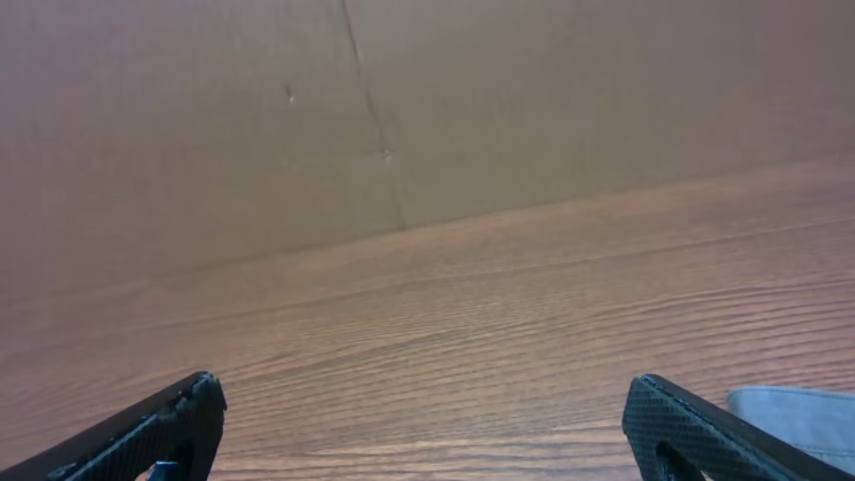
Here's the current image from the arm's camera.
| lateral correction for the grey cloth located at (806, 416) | right by 215 millimetres |
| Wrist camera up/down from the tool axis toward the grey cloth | down |
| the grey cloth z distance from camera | 242 millimetres |
